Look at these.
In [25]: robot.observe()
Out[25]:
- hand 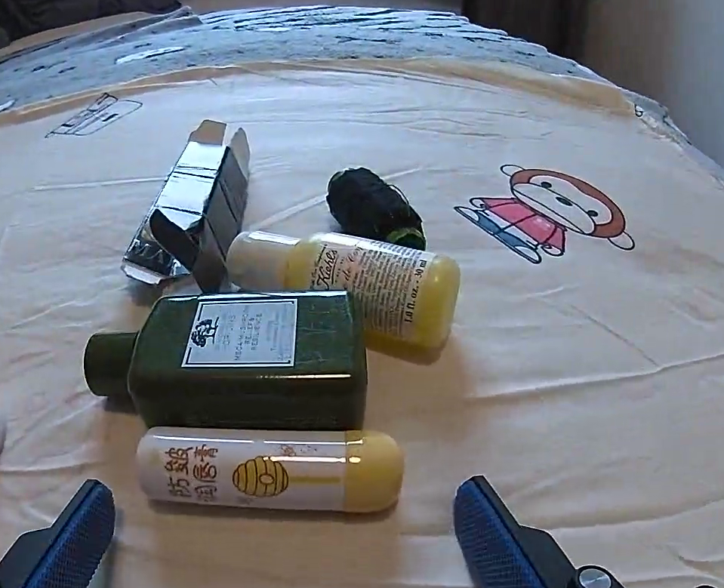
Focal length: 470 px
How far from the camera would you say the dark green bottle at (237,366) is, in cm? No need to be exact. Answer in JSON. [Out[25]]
{"answer_cm": 11}
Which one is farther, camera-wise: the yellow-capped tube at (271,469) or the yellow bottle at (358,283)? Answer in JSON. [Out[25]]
{"answer": "yellow bottle"}
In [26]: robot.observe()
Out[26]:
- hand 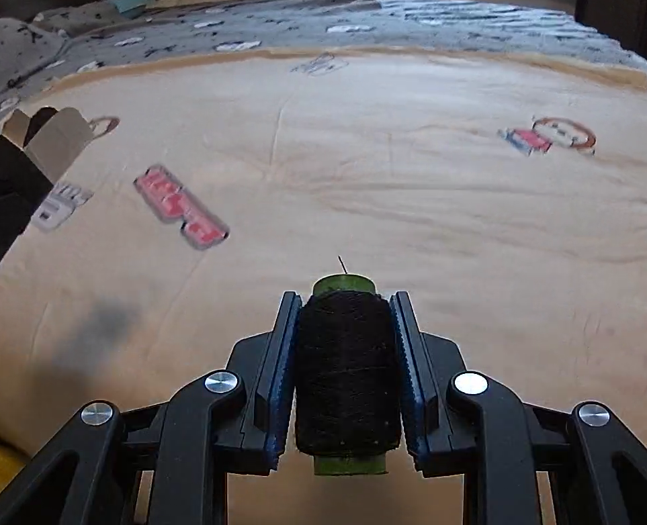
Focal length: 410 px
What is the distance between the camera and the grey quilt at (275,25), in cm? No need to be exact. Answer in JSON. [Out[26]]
{"answer_cm": 81}
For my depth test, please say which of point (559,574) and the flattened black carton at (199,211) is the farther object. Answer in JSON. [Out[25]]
{"answer": "flattened black carton at (199,211)"}
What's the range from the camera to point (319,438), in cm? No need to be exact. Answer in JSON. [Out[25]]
{"answer_cm": 11}
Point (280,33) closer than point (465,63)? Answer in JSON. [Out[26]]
{"answer": false}
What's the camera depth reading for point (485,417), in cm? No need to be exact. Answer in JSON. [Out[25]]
{"answer_cm": 14}
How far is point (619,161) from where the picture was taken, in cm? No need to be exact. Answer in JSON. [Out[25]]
{"answer_cm": 33}
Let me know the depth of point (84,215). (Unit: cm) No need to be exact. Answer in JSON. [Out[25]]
{"answer_cm": 21}
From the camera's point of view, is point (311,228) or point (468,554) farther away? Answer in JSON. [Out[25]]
{"answer": "point (311,228)"}
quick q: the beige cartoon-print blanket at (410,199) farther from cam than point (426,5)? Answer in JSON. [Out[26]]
{"answer": false}
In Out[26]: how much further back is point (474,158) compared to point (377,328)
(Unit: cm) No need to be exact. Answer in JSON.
{"answer_cm": 24}
